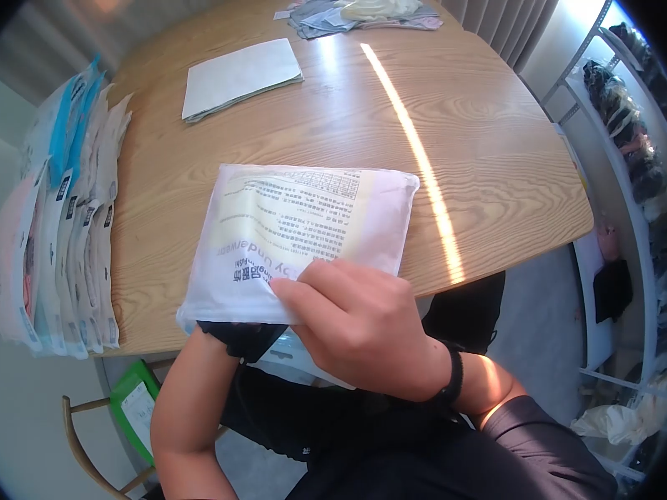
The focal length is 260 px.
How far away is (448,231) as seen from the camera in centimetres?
33.0

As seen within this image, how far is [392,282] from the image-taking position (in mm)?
168

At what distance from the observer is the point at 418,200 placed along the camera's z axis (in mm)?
340

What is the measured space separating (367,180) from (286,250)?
126 mm

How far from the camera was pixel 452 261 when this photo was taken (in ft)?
1.06

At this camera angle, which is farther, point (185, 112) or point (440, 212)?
point (185, 112)

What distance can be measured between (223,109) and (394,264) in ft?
1.36

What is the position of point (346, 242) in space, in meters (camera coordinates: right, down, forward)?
(0.012, -0.007, 0.236)

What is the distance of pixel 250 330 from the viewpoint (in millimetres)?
228

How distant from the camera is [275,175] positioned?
269mm

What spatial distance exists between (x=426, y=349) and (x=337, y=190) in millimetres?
178

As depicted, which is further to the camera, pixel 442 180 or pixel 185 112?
pixel 185 112

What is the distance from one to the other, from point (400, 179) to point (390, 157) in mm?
78

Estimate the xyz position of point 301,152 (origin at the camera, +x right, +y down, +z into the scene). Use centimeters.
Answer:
(-4.6, -14.7, 36.8)

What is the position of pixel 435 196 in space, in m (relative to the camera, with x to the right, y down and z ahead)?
(0.145, -0.077, 0.340)

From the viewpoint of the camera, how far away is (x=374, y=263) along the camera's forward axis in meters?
0.25

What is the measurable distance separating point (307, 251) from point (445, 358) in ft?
0.50

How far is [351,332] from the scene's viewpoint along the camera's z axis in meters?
0.14

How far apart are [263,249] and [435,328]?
2.131ft

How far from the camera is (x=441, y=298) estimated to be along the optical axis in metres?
0.68
